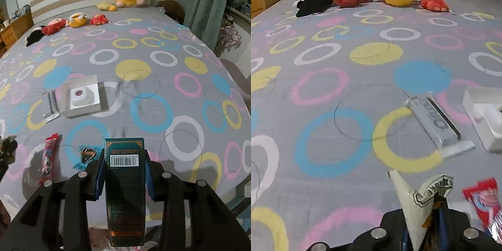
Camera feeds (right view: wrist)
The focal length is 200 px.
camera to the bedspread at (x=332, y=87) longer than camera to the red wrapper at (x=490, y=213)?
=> Yes.
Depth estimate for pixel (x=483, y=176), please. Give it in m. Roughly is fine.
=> Approximately 0.19m.
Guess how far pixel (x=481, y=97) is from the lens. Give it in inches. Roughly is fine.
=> Approximately 10in.
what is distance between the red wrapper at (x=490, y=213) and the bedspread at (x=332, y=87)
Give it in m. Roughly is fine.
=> Approximately 0.29m.
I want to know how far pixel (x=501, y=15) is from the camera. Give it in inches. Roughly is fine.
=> Approximately 31in.
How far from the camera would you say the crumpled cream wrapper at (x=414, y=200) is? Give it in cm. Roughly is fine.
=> Approximately 8cm.
